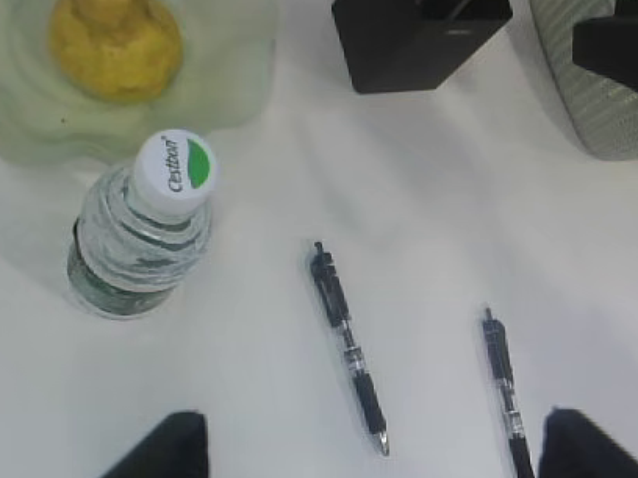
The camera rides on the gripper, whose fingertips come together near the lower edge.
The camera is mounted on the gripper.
I'm the arm. In my wrist camera, how far is the black pen holder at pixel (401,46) above or below where I'm pointing?
1: 2.4 centimetres down
2: 2.4 centimetres up
2

Approach-axis distance from fingertips to the yellow pear, please.
1: 12.7 centimetres
2: 7.6 centimetres
3: 21.0 centimetres
4: 34.9 centimetres
4

Give the lateral move that would center the gripper on the black pen holder.
1: 2.0 centimetres right
2: 2.0 centimetres left
1

Compute the distance along the gripper's forward axis from the finger tips to the bottle.
1: 9.9 centimetres
2: 30.4 centimetres
3: 20.9 centimetres
4: 14.4 centimetres
3

In image terms, is the yellow pear left of the end effector?
1: No
2: Yes
2

